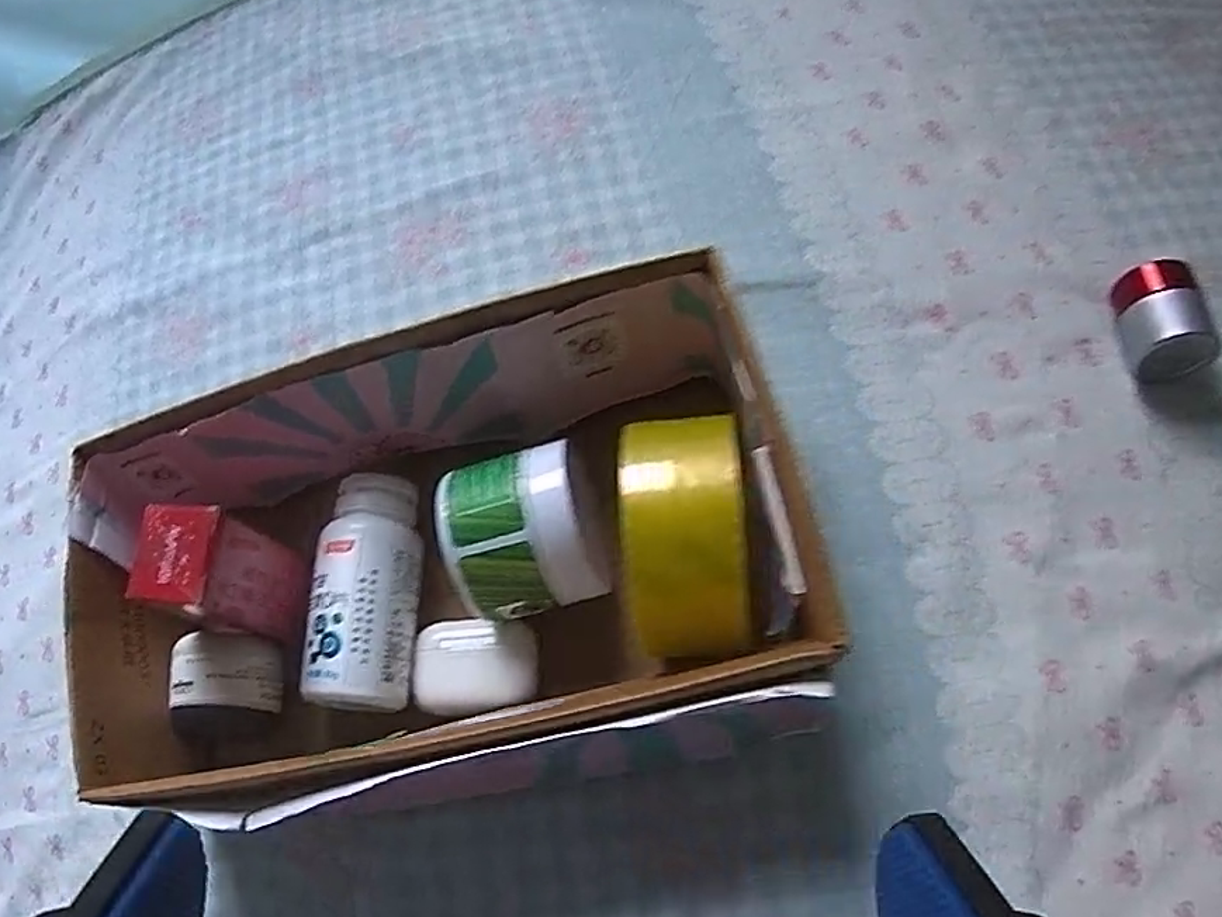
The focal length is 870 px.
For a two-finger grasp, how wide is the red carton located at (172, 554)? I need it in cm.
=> Around 4.7 cm
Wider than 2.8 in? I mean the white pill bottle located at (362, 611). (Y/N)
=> N
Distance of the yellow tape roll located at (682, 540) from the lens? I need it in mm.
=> Around 298 mm
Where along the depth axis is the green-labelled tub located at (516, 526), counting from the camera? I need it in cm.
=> Around 34.1 cm
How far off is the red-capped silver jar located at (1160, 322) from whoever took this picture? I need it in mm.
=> Around 307 mm
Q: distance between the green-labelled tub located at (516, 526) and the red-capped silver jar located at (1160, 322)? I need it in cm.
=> Around 31.4 cm
